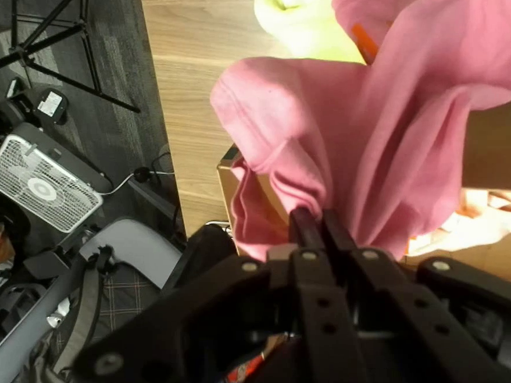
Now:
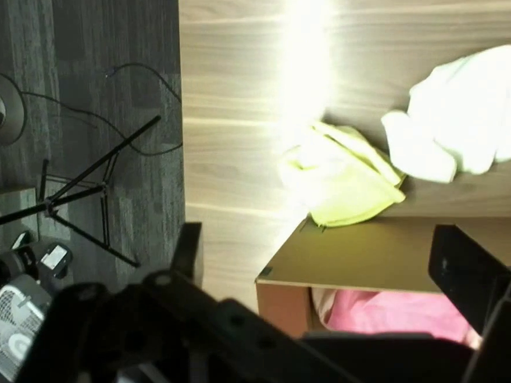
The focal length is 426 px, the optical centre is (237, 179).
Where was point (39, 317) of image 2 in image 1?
[50, 162]
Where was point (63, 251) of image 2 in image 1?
[58, 98]
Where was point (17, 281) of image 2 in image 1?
[19, 129]
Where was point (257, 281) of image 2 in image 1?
[219, 166]
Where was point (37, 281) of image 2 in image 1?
[39, 128]
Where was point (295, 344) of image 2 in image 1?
on the gripper
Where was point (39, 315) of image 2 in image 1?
[49, 161]
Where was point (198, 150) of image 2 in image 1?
out of view
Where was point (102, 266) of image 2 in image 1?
[100, 111]
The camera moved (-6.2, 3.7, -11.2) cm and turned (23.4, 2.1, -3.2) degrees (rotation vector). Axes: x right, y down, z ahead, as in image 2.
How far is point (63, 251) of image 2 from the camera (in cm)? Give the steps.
In image 1: (58, 98)
Lens distortion: small
With the camera's turn undone = (58, 98) rotated by (-23.4, -2.1, 3.2) degrees = (39, 264)
Disparity in x = 39 - 63 = -24 px
Pixels from centre = 39 - 237 = -198 px
Depth = (focal length * move right - pixels from centre * move ahead) / disparity = (426 * (-6.2) - (-198) * (-11.2)) / (-24) = (-2641.2 - 2217.6) / (-24) = -4858.8 / (-24) = 202.5 cm
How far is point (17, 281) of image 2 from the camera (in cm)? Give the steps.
In image 1: (19, 129)
Lens distortion: small
With the camera's turn undone = (19, 129) rotated by (-23.4, -2.1, 3.2) degrees = (-10, 294)
Disparity in x = -10 - 17 = -27 px
Pixels from centre = -10 - 237 = -247 px
Depth = (focal length * move right - pixels from centre * move ahead) / disparity = (426 * (-6.2) - (-247) * (-11.2)) / (-27) = (-2641.2 - 2766.4) / (-27) = -5407.6 / (-27) = 200.3 cm
